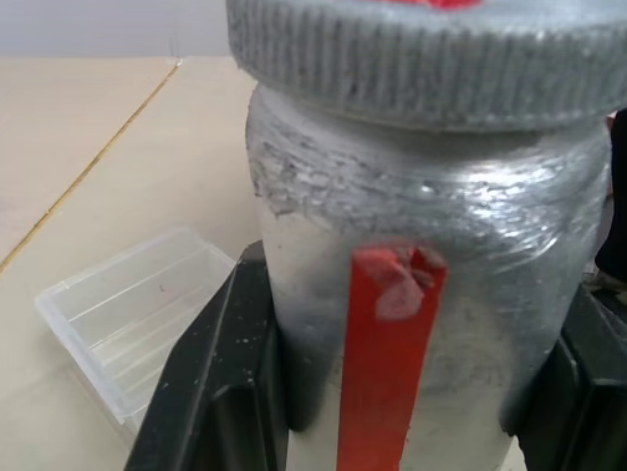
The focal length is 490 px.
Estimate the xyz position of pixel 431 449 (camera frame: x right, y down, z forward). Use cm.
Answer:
(1.7, 3.0, 6.9)

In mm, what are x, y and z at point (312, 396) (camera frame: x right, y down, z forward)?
(0, 23, 69)

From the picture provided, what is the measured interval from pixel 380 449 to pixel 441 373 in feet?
0.056

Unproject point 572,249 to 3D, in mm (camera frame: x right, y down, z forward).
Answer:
(31, 2, 56)

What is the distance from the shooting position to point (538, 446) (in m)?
0.071

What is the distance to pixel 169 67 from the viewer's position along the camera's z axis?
0.665 metres

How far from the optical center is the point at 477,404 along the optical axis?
6.4 cm

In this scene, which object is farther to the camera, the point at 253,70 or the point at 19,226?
the point at 19,226

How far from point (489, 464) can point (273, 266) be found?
0.048m

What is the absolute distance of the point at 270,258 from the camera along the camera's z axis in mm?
64

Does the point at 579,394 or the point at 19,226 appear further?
the point at 19,226

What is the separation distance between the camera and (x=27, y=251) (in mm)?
351

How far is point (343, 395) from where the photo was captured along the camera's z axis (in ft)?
0.211

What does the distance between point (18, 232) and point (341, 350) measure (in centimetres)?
37.9

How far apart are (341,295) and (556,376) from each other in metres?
0.032

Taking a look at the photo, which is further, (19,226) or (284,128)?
(19,226)

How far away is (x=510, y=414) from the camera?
69 mm

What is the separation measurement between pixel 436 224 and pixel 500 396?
2.8 centimetres

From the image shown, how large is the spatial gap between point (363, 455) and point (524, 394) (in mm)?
24

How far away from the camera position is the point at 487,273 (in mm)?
54

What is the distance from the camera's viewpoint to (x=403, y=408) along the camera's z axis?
63 millimetres
